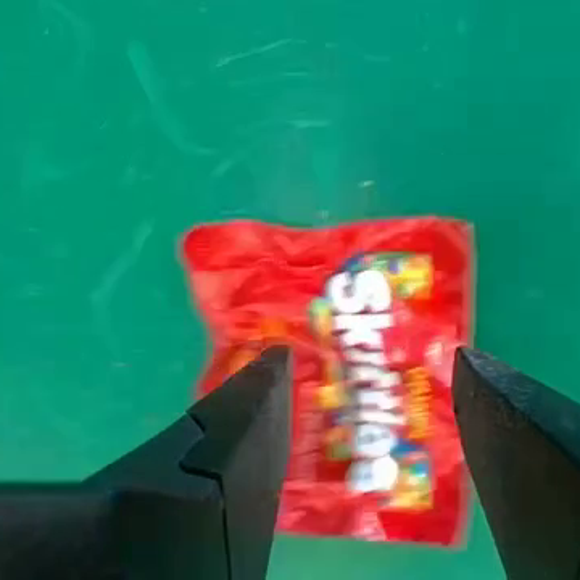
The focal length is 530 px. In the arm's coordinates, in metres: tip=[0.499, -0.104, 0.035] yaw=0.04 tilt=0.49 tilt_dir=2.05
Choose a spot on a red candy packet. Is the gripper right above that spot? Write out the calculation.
Red candy packet: pixel (355, 292)
Spot straight below the gripper: (396, 369)
Gap right in the picture ~ -0.009 m
Gap up in the picture ~ 0.018 m
Picture right, in the arm's axes = (cos(yaw), sin(yaw)) = (cos(0.04), sin(0.04)) = (0.999, 0.040)
Picture up, in the arm's axes = (-sin(yaw), cos(yaw)) = (-0.040, 0.999)
Move = gap right * picture right + gap up * picture up = -0.009 * (0.999, 0.040) + 0.018 * (-0.040, 0.999) = (-0.010, 0.018) m
New position = tip + move = (0.499, -0.104) + (-0.010, 0.018) = (0.489, -0.086) m
Length of the move = sqrt((-0.010)**2 + 0.018**2) = 0.021 m
Lined up (within 0.02 m)? 0.021 >= 0.02, so no
